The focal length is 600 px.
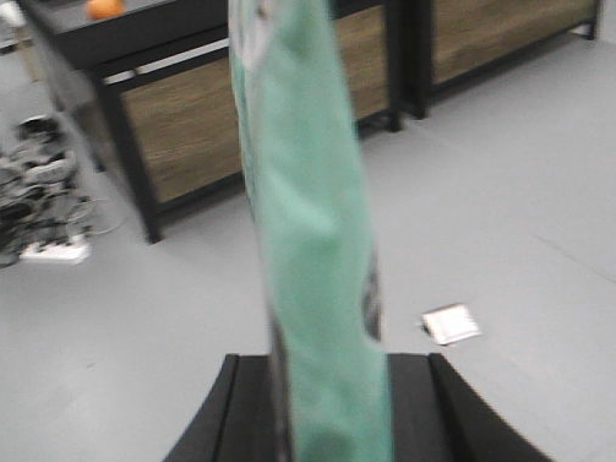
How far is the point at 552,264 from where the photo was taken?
65.03 inches

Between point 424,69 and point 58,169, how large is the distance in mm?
1461

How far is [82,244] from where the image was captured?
80.52 inches

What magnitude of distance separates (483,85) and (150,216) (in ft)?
4.877

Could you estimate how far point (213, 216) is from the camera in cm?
209.7

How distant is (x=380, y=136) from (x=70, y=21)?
1.127 meters

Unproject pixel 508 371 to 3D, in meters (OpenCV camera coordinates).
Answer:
(0.467, 0.329, 1.394)

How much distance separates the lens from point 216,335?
1646 millimetres

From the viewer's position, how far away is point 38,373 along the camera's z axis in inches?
64.26

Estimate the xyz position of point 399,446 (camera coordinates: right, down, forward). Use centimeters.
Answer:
(1.4, 3.3, 9.1)

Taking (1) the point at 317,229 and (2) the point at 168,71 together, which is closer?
(1) the point at 317,229

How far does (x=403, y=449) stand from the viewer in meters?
0.090

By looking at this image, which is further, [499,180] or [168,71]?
[499,180]

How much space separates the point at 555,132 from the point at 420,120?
505mm

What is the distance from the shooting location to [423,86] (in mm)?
2331

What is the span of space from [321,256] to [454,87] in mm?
2612

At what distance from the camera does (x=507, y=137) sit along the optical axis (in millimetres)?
2194

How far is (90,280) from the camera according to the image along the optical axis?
1.919m

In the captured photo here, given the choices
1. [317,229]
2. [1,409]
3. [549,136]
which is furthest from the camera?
[549,136]

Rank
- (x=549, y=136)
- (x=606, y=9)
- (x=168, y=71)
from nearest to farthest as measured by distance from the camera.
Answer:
1. (x=168, y=71)
2. (x=549, y=136)
3. (x=606, y=9)

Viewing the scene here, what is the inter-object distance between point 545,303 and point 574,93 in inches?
47.36

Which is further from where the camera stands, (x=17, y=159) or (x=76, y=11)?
(x=17, y=159)

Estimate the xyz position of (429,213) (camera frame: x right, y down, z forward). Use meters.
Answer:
(0.383, -0.054, 1.905)
